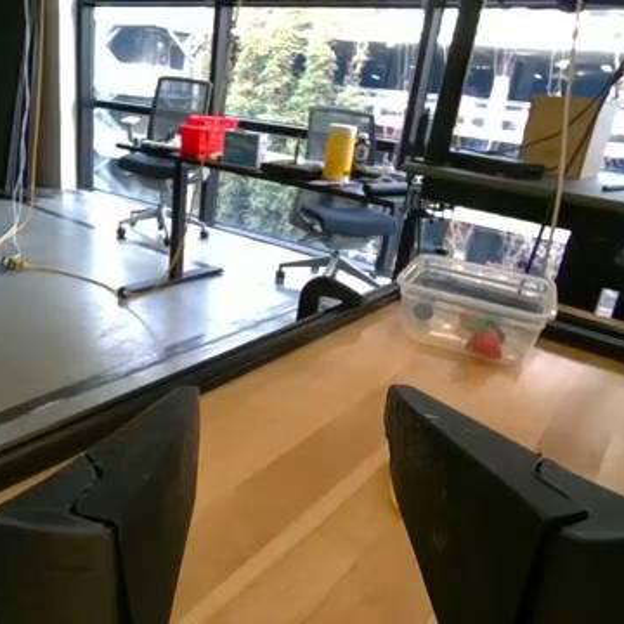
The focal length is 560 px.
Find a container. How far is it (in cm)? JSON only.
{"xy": [475, 305], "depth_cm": 59.1}
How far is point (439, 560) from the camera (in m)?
0.083
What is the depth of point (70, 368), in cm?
224.6
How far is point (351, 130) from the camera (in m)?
2.263
